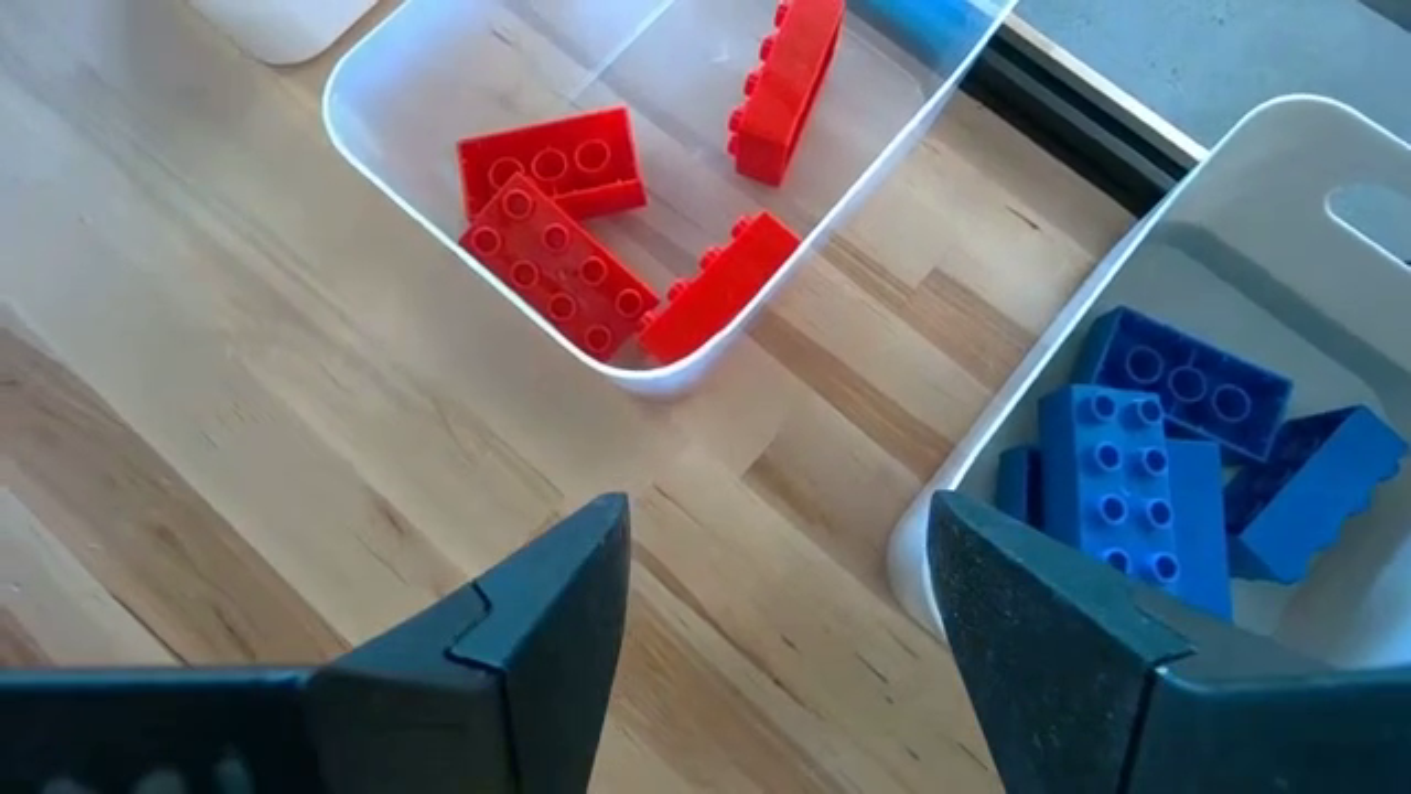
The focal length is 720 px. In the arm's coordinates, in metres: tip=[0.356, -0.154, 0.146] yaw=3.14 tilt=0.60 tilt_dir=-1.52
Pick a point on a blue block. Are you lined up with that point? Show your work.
Blue block: at (1110, 517)
Going straight down, the gripper lands at: (762, 553)
Error right in the picture: about 0.104 m
Error up in the picture: about 0.009 m
Picture right, in the arm's axes = (cos(yaw), sin(yaw)) = (cos(3.14), sin(3.14)) = (-1.000, 0.002)
Picture up, in the arm's axes = (-sin(yaw), cos(yaw)) = (-0.002, -1.000)
Move = error right * picture right + error up * picture up = 0.104 * (-1.000, 0.002) + 0.009 * (-0.002, -1.000) = (-0.104, -0.009) m
Goal = tip + move = (0.356, -0.154) + (-0.104, -0.009) = (0.252, -0.163) m
Distance to move = sqrt((-0.104)^2 + (-0.009)^2) = 0.104 m
Lined up (within 0.02 m)? 0.104 >= 0.02, so no
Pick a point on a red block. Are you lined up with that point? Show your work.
Red block: at (536, 250)
Going straight down, the gripper lands at: (762, 553)
Error right in the picture: about -0.076 m
Error up in the picture: about 0.099 m
Picture right, in the arm's axes = (cos(yaw), sin(yaw)) = (cos(3.14), sin(3.14)) = (-1.000, 0.002)
Picture up, in the arm's axes = (-sin(yaw), cos(yaw)) = (-0.002, -1.000)
Move = error right * picture right + error up * picture up = -0.076 * (-1.000, 0.002) + 0.099 * (-0.002, -1.000) = (0.076, -0.099) m
Goal = tip + move = (0.356, -0.154) + (0.076, -0.099) = (0.432, -0.253) m
Distance to move = sqrt(0.076^2 + (-0.099)^2) = 0.125 m
Lined up (within 0.02 m)? 0.125 >= 0.02, so no
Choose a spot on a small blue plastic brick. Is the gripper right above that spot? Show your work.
Small blue plastic brick: at (1295, 495)
Going straight down, the gripper lands at: (762, 553)
Error right in the picture: about 0.172 m
Error up in the picture: about 0.017 m
Picture right, in the arm's axes = (cos(yaw), sin(yaw)) = (cos(3.14), sin(3.14)) = (-1.000, 0.002)
Picture up, in the arm's axes = (-sin(yaw), cos(yaw)) = (-0.002, -1.000)
Move = error right * picture right + error up * picture up = 0.172 * (-1.000, 0.002) + 0.017 * (-0.002, -1.000) = (-0.172, -0.017) m
Goal = tip + move = (0.356, -0.154) + (-0.172, -0.017) = (0.184, -0.171) m
Distance to move = sqrt((-0.172)^2 + (-0.017)^2) = 0.173 m
Lined up (within 0.02 m)? 0.173 >= 0.02, so no
